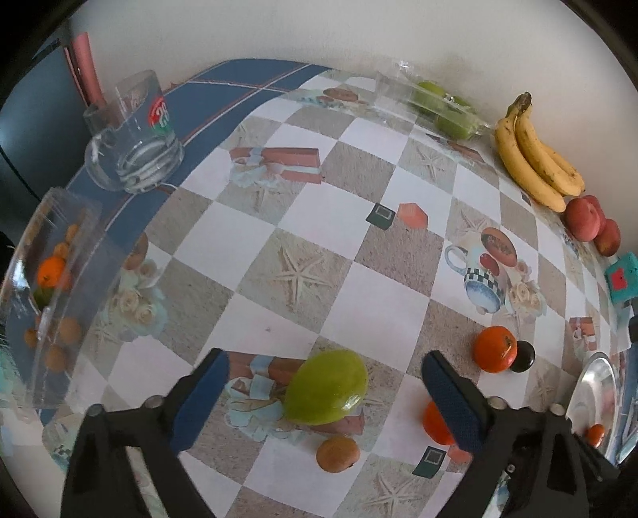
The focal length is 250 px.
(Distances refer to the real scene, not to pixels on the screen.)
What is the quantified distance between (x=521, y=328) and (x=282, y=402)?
22.2cm

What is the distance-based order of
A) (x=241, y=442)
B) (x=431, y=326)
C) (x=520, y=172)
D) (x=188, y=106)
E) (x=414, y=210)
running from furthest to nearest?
1. (x=188, y=106)
2. (x=520, y=172)
3. (x=414, y=210)
4. (x=431, y=326)
5. (x=241, y=442)

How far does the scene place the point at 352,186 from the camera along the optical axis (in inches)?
8.37

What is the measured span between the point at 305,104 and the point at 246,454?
0.369 meters

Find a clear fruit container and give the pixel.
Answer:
[43, 287]

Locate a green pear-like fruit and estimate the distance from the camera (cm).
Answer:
(325, 386), 11.8 cm

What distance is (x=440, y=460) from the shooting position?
0.131 m

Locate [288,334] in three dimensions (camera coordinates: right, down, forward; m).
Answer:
(-0.024, 0.036, 0.161)

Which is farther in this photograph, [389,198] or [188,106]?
[188,106]

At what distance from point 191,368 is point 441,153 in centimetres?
33.8

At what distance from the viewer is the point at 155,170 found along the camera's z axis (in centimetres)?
19.3

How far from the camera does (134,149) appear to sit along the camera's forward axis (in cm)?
16.1

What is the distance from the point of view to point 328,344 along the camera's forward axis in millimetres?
161

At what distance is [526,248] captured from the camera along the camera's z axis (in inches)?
8.26

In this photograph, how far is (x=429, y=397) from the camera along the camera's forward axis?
150mm

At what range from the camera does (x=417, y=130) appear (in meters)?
0.265

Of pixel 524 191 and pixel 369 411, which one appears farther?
pixel 524 191

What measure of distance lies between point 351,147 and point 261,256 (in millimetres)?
153

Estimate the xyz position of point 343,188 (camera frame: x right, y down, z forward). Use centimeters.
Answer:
(1.8, -8.4, 21.1)

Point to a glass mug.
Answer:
[133, 135]
